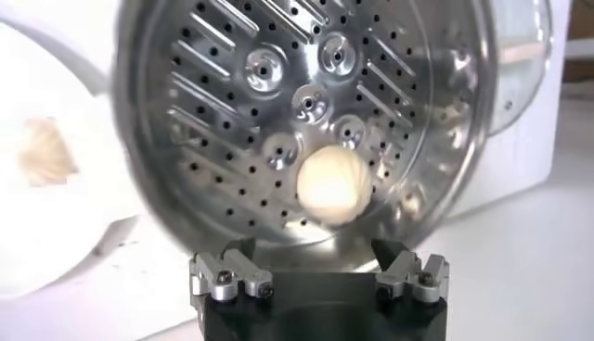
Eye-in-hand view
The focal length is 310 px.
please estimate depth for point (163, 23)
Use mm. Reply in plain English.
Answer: 221 millimeters from the camera.
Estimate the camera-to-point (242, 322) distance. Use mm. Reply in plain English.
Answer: It's 127 millimeters away.
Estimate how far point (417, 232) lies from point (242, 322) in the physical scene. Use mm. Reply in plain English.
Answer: My estimate is 213 millimeters.
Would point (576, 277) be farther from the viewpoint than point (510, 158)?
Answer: No.
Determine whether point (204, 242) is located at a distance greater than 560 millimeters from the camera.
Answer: No.
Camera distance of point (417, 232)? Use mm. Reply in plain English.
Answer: It's roughly 292 millimeters from the lens.
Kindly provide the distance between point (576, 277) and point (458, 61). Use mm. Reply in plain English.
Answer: About 351 millimeters, straight-line.
